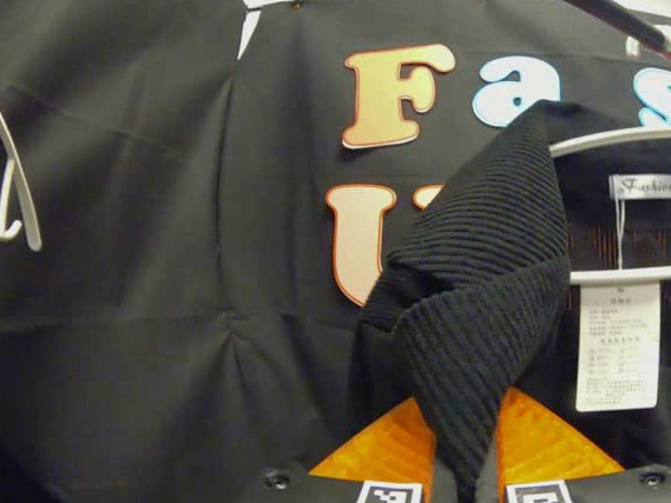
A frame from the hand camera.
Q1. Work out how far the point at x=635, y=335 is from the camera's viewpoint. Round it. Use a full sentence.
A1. The point at x=635, y=335 is at a depth of 15 cm.

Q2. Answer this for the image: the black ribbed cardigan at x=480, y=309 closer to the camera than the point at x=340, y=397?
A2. yes

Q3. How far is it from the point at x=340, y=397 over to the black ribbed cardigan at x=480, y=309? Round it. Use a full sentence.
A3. The distance separating the point at x=340, y=397 and the black ribbed cardigan at x=480, y=309 is roughly 83 cm.

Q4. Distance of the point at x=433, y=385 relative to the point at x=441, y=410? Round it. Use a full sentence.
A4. A straight line from the point at x=441, y=410 to the point at x=433, y=385 would be 1 cm long.

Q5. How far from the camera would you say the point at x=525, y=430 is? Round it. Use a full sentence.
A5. Relative to the camera, the point at x=525, y=430 sits at a depth of 9 cm.

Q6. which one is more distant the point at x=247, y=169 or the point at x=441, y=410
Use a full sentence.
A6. Of the pair the point at x=247, y=169 and the point at x=441, y=410, the one farther out is the point at x=247, y=169.

